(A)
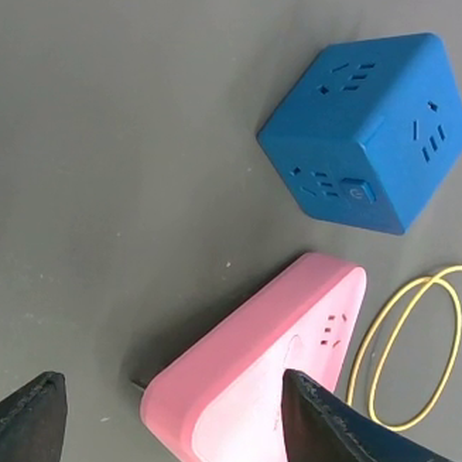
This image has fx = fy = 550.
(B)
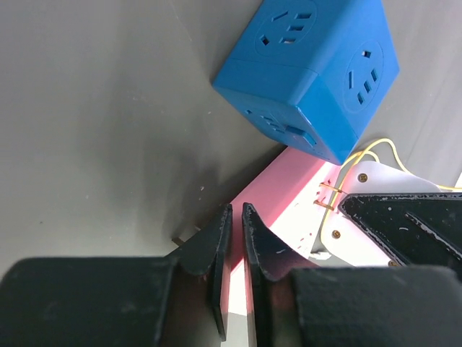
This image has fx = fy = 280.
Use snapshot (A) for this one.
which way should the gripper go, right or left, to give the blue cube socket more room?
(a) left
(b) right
a
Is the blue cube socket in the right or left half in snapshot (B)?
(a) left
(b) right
b
